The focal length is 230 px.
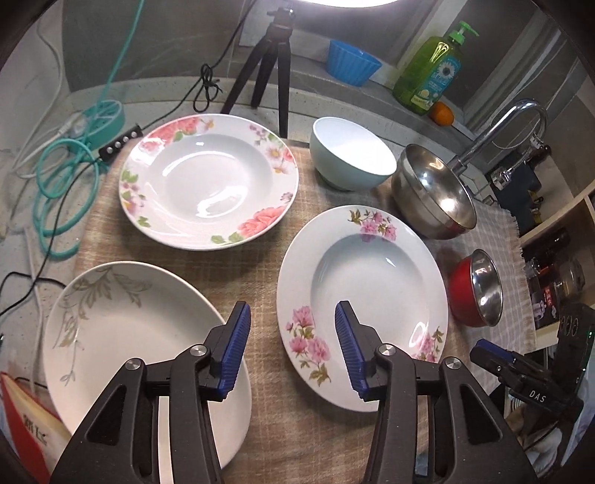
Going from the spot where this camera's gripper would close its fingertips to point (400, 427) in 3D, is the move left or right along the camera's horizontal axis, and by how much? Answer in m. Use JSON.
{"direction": "right", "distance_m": 0.029}

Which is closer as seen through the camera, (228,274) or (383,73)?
(228,274)

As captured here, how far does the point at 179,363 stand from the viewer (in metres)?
0.067

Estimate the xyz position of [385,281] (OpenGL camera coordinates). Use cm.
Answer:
(10.0, -3.7, -23.4)

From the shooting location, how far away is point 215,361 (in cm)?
7.2

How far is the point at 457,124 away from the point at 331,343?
0.754 metres

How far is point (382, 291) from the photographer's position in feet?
0.747

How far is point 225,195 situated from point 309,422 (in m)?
0.230

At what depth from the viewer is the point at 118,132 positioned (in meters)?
0.251

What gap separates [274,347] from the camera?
174mm

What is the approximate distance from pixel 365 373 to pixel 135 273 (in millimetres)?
167

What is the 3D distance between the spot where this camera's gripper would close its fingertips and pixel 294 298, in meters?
0.044

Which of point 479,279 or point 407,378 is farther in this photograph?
point 479,279

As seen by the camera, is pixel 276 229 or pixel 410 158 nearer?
pixel 276 229

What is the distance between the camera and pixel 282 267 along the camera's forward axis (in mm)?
179

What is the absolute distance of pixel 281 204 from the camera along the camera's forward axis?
0.202m

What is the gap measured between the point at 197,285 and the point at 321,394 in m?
0.133

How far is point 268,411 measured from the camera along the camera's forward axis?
0.497 ft

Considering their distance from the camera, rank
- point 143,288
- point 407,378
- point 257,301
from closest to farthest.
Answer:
point 407,378, point 143,288, point 257,301

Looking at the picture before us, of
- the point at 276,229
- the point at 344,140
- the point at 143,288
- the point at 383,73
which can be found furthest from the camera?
the point at 383,73

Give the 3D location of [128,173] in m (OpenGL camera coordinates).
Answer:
(-0.156, 0.070, -0.168)

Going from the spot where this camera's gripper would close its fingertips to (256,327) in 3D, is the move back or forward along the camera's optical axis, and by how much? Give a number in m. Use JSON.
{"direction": "forward", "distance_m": 0.049}

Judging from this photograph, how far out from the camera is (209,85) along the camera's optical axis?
0.768 feet

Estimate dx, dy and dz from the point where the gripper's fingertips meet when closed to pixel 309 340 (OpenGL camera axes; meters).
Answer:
(0.012, -0.037, -0.035)

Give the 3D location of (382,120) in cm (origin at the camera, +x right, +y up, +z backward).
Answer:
(18.9, 26.8, -40.7)

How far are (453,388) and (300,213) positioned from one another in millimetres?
212
